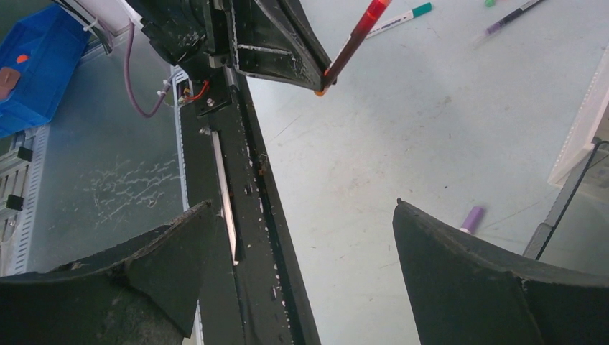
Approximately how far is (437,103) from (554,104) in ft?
0.438

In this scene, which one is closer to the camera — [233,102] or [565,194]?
[565,194]

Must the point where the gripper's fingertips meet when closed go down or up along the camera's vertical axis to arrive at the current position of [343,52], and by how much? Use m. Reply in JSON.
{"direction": "up", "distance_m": 0.099}

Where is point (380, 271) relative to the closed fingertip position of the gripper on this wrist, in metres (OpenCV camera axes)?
(0.087, 0.099, 0.212)

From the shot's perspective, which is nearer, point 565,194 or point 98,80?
point 565,194

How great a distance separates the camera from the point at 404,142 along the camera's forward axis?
0.416 m

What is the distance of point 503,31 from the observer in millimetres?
434

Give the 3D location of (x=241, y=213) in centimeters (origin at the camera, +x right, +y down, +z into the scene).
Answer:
(-9.6, 5.9, 45.2)

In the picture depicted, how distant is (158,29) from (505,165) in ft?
1.690

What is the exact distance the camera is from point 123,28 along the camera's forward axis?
0.768 meters

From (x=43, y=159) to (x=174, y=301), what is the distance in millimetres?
774

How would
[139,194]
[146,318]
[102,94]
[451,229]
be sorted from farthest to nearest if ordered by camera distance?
[102,94] > [139,194] > [451,229] > [146,318]

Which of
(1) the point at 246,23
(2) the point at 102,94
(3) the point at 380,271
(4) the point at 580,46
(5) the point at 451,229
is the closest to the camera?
(5) the point at 451,229

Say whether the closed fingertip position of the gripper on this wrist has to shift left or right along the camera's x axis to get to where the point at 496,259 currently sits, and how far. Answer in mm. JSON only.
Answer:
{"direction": "right", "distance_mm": 51}

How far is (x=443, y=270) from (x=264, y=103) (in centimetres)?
47.0

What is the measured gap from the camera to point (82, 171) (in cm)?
60.6

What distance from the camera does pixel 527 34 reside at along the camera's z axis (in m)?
0.420

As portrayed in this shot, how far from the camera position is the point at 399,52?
47.9 cm

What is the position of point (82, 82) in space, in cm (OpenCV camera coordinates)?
(-54.0, -21.7, 73.7)

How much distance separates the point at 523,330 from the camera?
61 millimetres

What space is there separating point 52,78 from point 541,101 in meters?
0.951

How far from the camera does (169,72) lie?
0.644 meters

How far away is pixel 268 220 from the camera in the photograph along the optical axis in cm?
43.5

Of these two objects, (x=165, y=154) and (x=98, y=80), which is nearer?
(x=165, y=154)

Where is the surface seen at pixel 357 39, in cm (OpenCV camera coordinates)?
(3.3, -8.7, 20.2)

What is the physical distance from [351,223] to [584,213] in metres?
0.246

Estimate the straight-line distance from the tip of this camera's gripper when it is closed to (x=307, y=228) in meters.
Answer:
0.269
